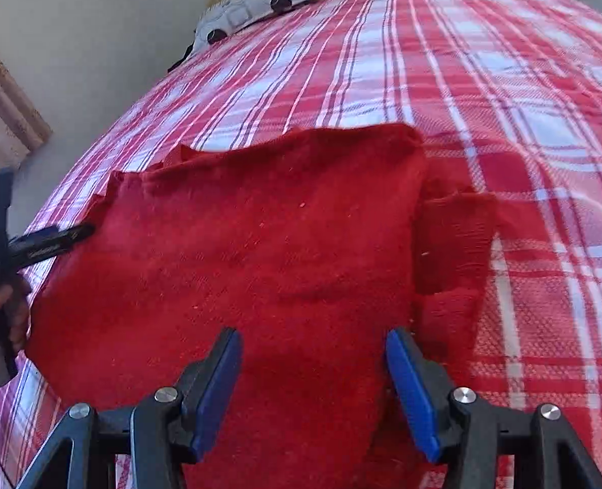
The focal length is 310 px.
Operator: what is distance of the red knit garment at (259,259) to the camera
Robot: I'd estimate 17.9 centimeters.
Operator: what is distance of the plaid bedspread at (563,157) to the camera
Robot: I'd estimate 15.6 centimeters.
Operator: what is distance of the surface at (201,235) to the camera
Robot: I'd estimate 21.4 centimeters.
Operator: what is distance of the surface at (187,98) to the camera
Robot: I'd estimate 55.8 centimeters.
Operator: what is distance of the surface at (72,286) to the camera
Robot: I'd estimate 23.7 centimeters.
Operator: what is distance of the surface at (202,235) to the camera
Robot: I'd estimate 21.4 centimeters.
